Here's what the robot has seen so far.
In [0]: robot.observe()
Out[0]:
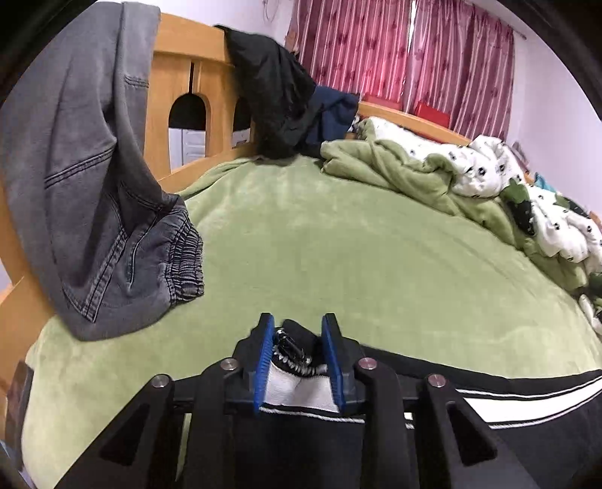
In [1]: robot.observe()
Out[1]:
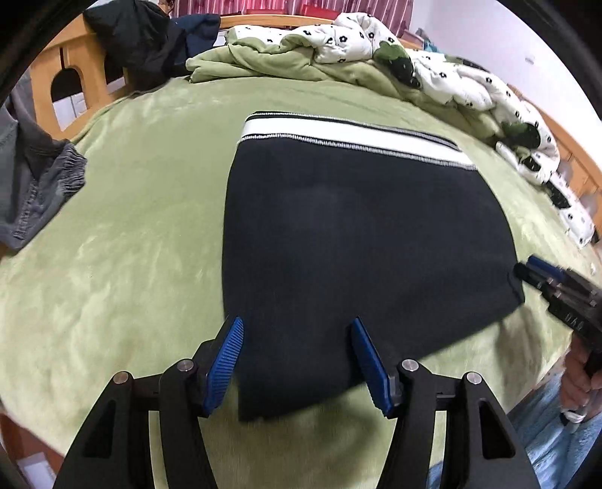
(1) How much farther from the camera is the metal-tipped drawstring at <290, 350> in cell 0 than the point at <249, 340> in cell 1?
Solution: 36 mm
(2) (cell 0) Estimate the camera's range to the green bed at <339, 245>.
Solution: 366 mm
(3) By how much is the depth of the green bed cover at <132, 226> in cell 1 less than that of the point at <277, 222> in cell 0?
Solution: 201 mm
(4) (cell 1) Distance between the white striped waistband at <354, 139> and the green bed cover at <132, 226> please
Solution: 252 mm
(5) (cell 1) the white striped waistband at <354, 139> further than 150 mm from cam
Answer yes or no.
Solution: Yes
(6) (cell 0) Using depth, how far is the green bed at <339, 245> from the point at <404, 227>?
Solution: 189 mm
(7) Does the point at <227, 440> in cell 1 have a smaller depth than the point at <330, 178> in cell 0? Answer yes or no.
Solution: Yes
